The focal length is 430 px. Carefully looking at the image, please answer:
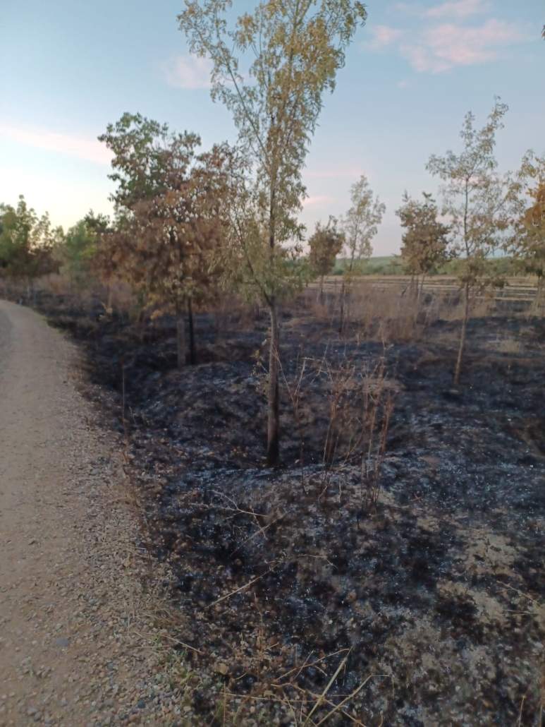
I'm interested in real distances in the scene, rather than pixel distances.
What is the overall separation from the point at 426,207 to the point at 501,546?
19442 mm

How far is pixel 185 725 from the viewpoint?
9.91 feet

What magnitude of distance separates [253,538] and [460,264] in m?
7.82

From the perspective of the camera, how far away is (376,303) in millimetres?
21328

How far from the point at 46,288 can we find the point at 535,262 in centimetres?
4058

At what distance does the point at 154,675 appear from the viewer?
3381 millimetres

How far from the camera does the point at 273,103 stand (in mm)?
5609

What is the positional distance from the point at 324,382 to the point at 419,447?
3980 mm

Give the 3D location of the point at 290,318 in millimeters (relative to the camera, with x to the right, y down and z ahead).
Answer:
(896, -2275, 22078)

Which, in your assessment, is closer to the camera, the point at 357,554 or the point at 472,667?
the point at 472,667

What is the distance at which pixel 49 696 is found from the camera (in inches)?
123

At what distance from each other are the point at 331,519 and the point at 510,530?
2041 mm

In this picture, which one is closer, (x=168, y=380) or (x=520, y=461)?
(x=520, y=461)

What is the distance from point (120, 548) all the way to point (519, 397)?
28.6ft

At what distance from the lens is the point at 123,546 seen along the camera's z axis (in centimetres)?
495

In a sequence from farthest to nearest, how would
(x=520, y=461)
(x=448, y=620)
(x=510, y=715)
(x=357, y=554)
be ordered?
(x=520, y=461), (x=357, y=554), (x=448, y=620), (x=510, y=715)

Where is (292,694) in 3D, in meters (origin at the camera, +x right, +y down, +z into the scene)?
(0.15, 2.55, 3.35)

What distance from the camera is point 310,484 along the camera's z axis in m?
6.11

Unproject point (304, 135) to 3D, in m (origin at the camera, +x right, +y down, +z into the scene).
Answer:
(0.42, -2.99, 5.70)

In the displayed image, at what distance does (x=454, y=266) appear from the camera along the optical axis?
392 inches

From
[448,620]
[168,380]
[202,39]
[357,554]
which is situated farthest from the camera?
[168,380]

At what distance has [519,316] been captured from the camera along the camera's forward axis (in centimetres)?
2038

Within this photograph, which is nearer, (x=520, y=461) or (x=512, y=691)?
(x=512, y=691)
